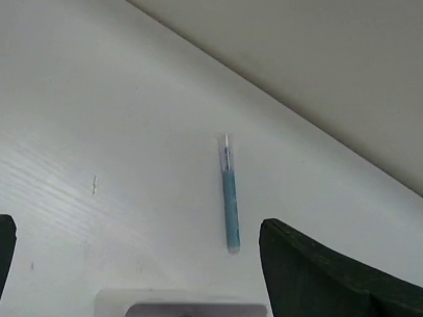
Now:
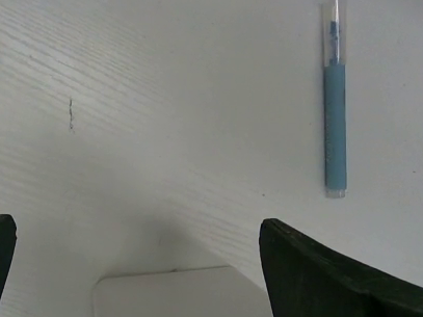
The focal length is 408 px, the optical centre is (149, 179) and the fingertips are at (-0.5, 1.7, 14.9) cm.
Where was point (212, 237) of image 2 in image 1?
[171, 271]
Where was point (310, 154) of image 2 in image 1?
[216, 225]
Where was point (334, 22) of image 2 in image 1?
[226, 147]
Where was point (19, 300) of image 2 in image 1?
[45, 304]
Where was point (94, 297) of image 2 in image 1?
[96, 303]
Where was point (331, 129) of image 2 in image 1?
[228, 210]
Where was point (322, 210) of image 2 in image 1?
[226, 261]
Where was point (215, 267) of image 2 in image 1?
[176, 290]
